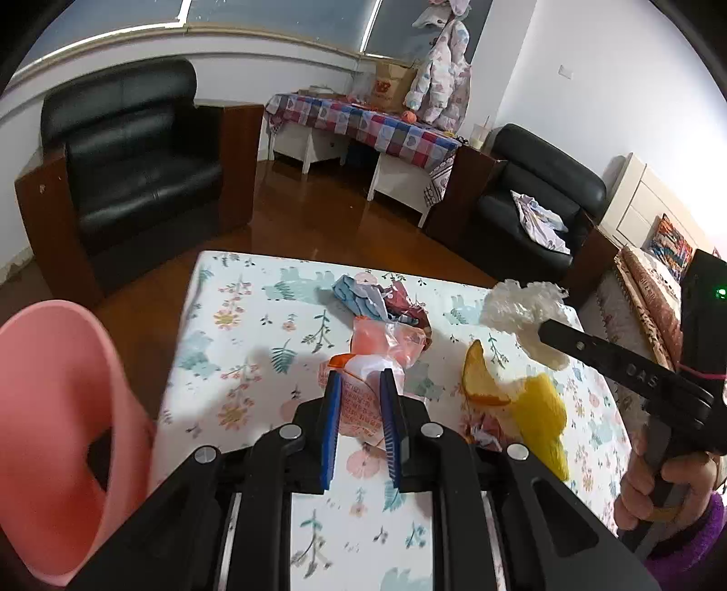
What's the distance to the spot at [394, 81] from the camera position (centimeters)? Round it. 129 centimeters
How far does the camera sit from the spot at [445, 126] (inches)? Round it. 58 inches
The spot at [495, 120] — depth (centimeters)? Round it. 136 centimeters
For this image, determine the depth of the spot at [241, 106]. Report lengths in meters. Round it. 0.70 meters
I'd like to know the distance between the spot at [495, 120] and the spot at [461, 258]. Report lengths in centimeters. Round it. 102 centimeters
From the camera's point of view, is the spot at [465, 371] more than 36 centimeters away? no
